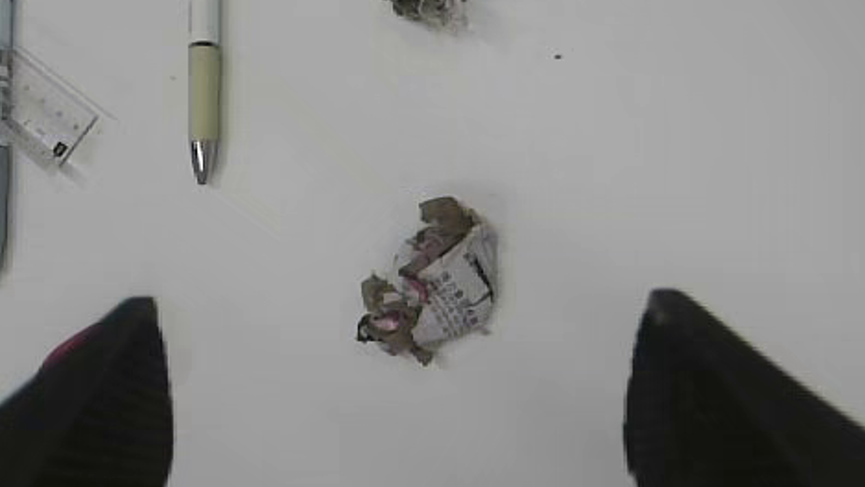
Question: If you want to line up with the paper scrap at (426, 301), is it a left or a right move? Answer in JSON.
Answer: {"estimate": "right"}

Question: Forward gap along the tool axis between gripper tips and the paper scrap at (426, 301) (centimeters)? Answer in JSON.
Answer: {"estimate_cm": 14.7}

